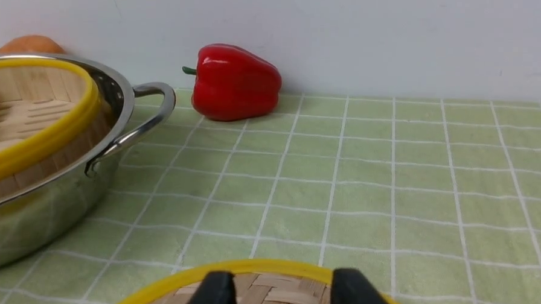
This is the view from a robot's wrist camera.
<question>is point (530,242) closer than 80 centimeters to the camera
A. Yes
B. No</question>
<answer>A. Yes</answer>
